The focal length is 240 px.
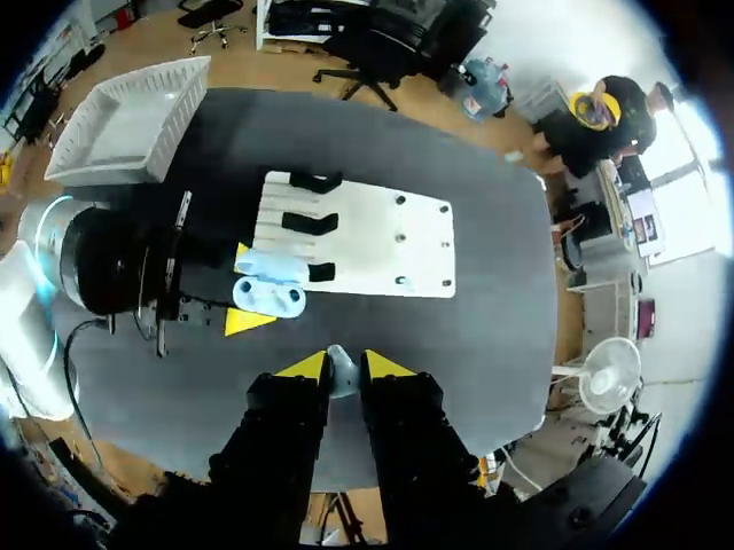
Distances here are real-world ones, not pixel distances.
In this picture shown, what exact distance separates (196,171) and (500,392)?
65.6cm

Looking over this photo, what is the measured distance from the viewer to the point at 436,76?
5.025 feet

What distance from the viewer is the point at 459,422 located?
0.331 m

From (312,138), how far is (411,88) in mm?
1673

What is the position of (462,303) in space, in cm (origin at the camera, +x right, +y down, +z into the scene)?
(17.7, 5.9, 36.4)

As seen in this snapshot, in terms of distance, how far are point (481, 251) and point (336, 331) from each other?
0.286m

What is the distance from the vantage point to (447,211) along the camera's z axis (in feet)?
1.238

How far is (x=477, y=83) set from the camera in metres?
1.317

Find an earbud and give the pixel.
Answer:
[341, 386]

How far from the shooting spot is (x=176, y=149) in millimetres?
282

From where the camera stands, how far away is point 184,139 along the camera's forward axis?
0.953ft

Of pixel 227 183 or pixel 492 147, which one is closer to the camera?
pixel 227 183

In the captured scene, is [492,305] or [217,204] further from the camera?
[492,305]

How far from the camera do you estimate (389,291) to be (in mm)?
329

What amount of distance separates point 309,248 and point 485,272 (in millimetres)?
304

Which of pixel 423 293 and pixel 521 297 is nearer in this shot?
pixel 423 293

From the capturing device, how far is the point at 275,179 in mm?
311

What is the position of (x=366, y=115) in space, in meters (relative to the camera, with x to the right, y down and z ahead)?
(0.023, -0.277, 0.380)
